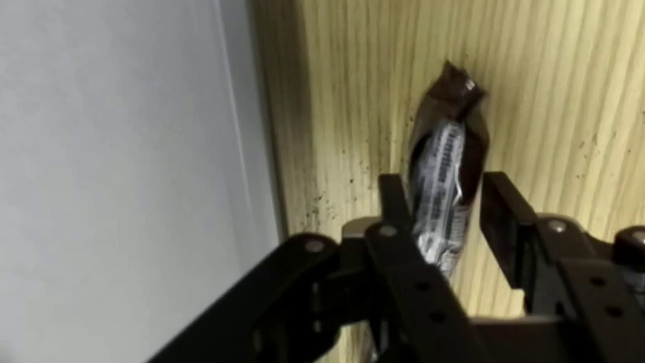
How far off is the tray at (79, 152) from whoever took this picture, in cm? Leave out the unit. 18.5
Which of the brown bar at (444, 179) and point (115, 296) is the camera farther from? point (115, 296)
How far is the table at (561, 83) from me, looking through this camera, in cm? Leave out the unit. 17.1
What's the range from the camera to point (214, 268), in cm? Leave out the unit. 20.3
Tell me the distance between the brown bar at (444, 179) and the table at (561, 83). Report lengths in cm. Leave out the unit. 6.0
In this picture, how far from the camera is point (330, 82), in cm? Leave out the unit. 17.4
